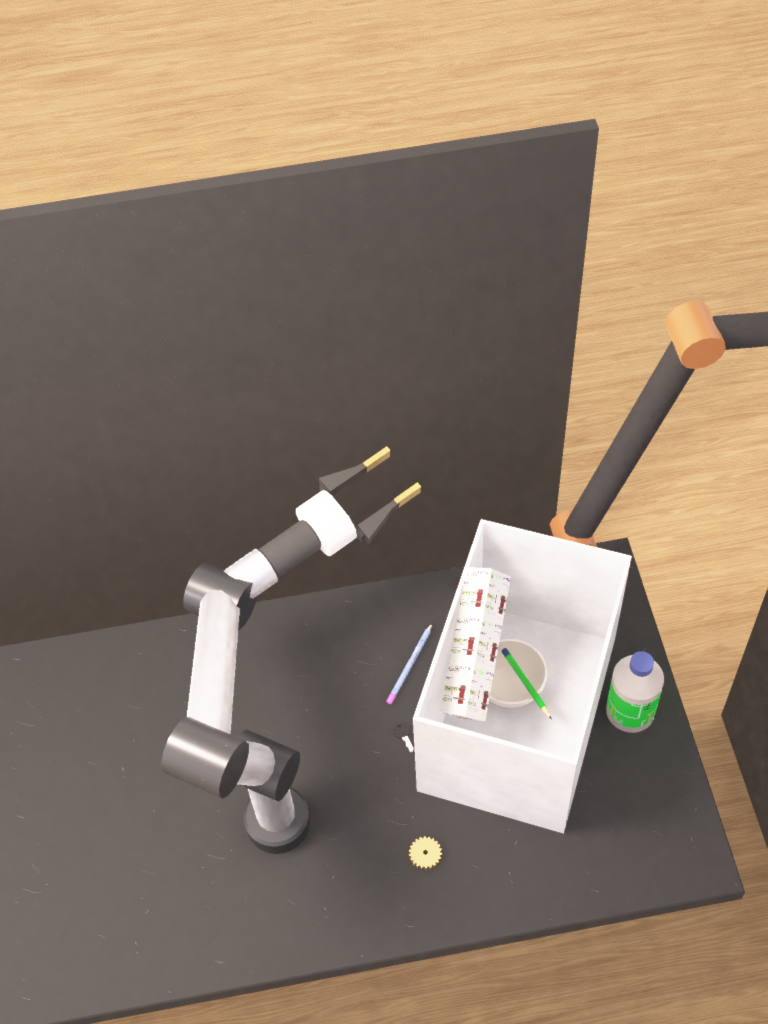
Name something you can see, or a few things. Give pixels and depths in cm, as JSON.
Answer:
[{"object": "pen", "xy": [409, 665], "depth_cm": 194.6}, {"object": "pencil", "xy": [525, 681], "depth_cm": 188.1}]

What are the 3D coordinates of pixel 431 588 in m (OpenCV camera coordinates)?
(0.069, 0.111, 2.023)

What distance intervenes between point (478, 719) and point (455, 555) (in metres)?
0.97

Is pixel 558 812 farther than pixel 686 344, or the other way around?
pixel 558 812

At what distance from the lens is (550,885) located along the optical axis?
1.77 m

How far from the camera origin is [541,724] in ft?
6.21

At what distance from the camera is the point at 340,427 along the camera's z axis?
230.7 centimetres

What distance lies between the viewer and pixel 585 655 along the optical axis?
76.72 inches

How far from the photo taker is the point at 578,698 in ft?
6.27

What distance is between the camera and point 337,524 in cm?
174.7

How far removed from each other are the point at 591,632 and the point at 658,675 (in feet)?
0.56

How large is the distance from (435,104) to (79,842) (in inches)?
97.64

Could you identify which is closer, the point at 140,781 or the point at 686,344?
the point at 686,344

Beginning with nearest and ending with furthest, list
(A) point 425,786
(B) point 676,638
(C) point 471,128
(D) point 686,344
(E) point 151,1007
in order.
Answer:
(D) point 686,344 < (E) point 151,1007 < (A) point 425,786 < (B) point 676,638 < (C) point 471,128

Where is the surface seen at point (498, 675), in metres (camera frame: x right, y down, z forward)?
(0.159, 0.227, 1.932)

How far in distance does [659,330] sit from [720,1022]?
1559 millimetres

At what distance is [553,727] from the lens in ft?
6.20

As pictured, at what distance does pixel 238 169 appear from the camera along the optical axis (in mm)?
3601
